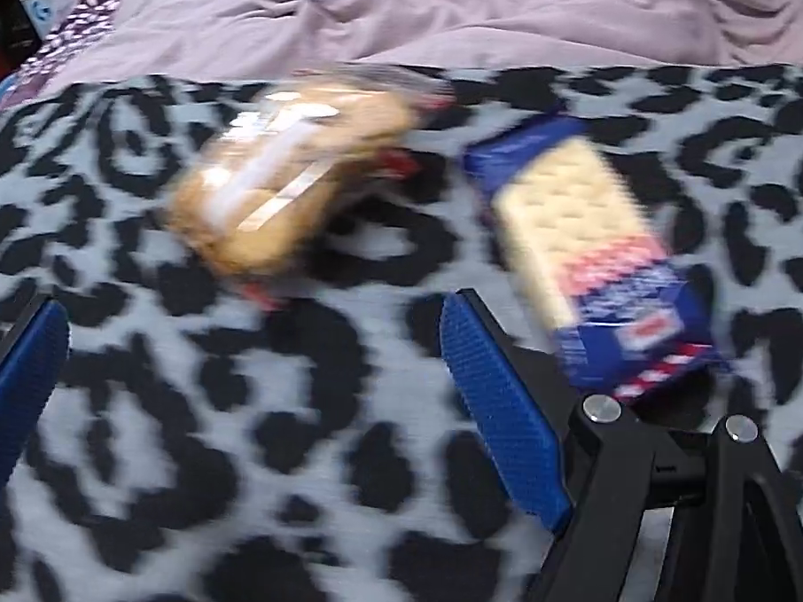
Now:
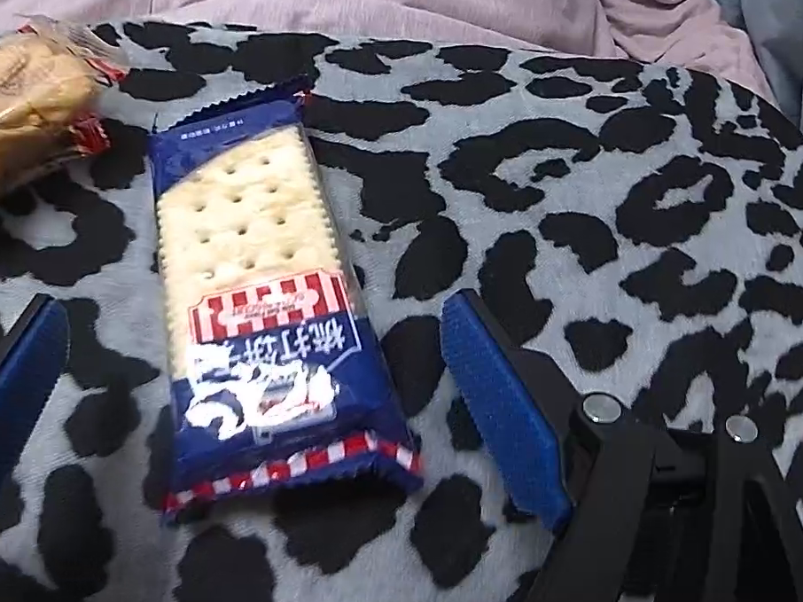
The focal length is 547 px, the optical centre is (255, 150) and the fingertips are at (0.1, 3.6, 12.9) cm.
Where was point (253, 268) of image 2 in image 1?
[590, 240]
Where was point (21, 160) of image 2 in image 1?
[347, 185]
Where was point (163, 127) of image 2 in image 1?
[455, 149]
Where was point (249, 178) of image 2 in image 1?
[560, 177]
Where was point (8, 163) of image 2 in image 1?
[341, 187]
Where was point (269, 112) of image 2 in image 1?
[560, 126]
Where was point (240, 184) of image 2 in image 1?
[556, 182]
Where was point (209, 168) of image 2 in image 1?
[526, 172]
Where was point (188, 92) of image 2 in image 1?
[460, 121]
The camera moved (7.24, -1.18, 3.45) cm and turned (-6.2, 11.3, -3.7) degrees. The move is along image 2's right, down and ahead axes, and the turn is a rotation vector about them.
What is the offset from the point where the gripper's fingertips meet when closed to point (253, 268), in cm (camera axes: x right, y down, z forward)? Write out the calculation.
Same point in image 1: (590, 240)
Lens distortion: too large to triangulate
Depth ≈ 12.8 cm
Right of the camera = (x − centre x) × depth / focal length = (253 − 255) × 12.8 / 547 = 0.0 cm
Down from the camera = (y − centre y) × depth / focal length = (268 − 150) × 12.8 / 547 = 2.8 cm
Offset = (right, down, depth) − fingertips = (0.0, 2.8, 12.8) − (0.1, 3.6, 12.9) = (-0.1, -0.8, -0.1) cm
Between the fingers? yes
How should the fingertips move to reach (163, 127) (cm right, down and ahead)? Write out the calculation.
Same point in image 1: (455, 149)
Lens distortion: small
With the camera's turn undone = (455, 149) rotated by (6.2, -11.3, 3.7) degrees = (342, 100)
Disparity in x = 342 − 163 = 179 px
Pixels from centre = 342 − 255 = 87 px
Depth = (focal length × move right − pixels from centre × move ahead) / disparity = (547 × 7.24 − 87 × 3.45) / 179 = (3960.28 − 300.15) / 179 = 3660.13 / 179 = 20.4 cm
Right of the camera = (x − centre x) × depth / focal length = (163 − 255) × 20.4 / 547 = -3.4 cm
Down from the camera = (y − centre y) × depth / focal length = (127 − 150) × 20.4 / 547 = -0.9 cm
Offset = (right, down, depth) − fingertips = (-3.4, -0.9, 20.4) − (0.1, 3.6, 12.9) = (-3.5, -4.5, 7.5) cm
Between the fingers? no
